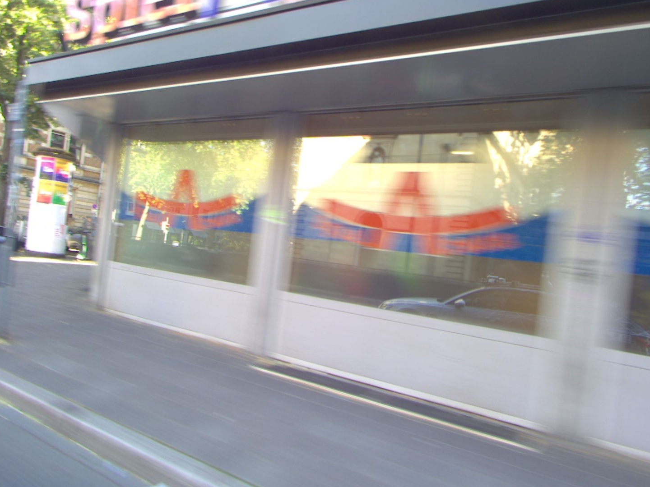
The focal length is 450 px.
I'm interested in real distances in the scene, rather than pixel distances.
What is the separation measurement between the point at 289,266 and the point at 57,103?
4.17 metres

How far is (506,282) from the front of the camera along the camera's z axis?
430 cm

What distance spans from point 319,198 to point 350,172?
1.52 ft

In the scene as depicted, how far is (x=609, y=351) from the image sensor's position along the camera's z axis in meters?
3.90

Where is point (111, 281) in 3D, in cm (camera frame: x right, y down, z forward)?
(-342, 58, 694)

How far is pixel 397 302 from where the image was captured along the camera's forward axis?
5.49 meters

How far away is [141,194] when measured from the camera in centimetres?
677

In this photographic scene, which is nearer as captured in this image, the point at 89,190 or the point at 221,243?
the point at 221,243

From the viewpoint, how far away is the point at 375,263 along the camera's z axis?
528cm

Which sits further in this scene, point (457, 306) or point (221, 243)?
point (221, 243)

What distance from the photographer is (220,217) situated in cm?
595

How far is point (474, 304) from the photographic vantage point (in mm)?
4415

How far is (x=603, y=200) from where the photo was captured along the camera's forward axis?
3.94m

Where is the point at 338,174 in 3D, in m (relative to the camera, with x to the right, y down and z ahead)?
(0.15, -0.76, 5.18)

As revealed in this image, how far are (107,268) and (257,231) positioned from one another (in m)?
3.04

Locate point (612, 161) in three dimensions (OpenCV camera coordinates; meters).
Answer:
(2.43, -0.67, 3.94)

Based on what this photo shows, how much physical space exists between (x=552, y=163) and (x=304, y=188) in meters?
2.65

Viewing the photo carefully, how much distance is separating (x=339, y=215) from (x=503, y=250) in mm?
1795

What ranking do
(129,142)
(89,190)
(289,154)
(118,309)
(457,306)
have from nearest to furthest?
(457,306) → (289,154) → (118,309) → (129,142) → (89,190)

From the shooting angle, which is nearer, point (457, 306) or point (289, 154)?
point (457, 306)

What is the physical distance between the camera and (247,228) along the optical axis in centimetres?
577

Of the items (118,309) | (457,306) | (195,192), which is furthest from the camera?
(118,309)

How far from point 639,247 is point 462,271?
142cm
